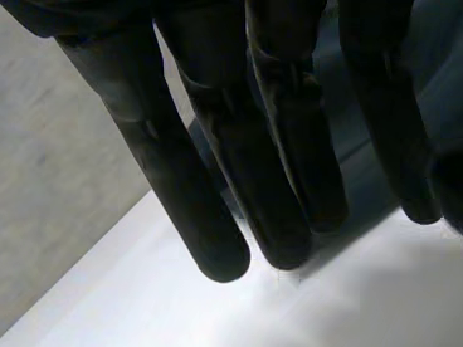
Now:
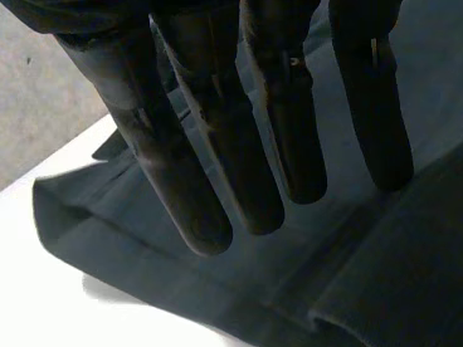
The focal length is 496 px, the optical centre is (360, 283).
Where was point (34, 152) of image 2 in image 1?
[58, 262]
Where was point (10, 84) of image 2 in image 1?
[25, 190]
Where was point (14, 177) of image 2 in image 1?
[38, 295]
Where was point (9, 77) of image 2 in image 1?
[23, 182]
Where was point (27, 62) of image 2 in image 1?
[41, 161]
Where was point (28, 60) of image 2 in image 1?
[42, 160]
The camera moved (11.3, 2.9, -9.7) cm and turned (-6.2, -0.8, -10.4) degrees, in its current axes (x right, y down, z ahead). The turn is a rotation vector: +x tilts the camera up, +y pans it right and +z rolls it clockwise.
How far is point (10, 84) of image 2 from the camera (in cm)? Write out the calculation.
In image 1: (25, 190)
Lens distortion: too large to triangulate
Estimated depth ≈ 61.8 cm
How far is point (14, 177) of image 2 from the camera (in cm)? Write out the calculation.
In image 1: (38, 295)
Lens distortion: too large to triangulate
Estimated depth ≈ 65.5 cm
